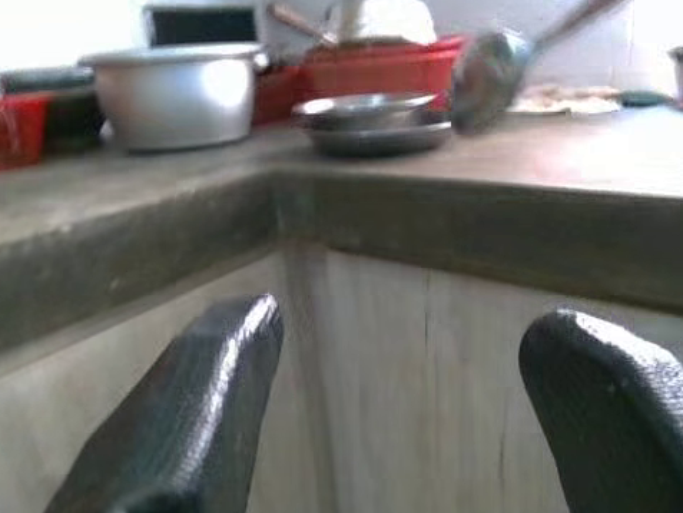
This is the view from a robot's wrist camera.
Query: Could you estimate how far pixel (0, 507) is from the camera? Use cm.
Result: roughly 43.7 cm
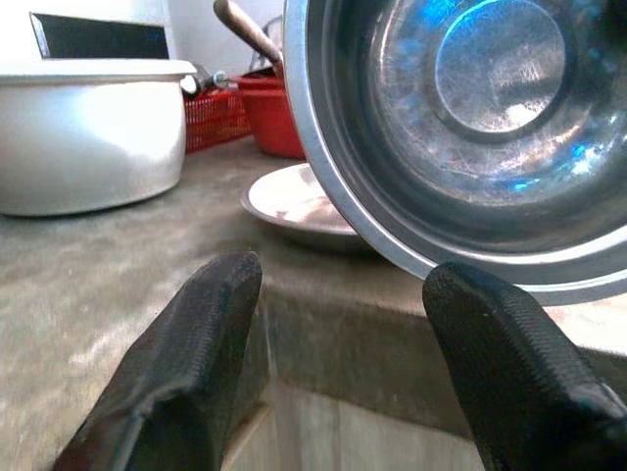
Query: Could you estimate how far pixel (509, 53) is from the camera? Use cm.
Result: roughly 16.1 cm
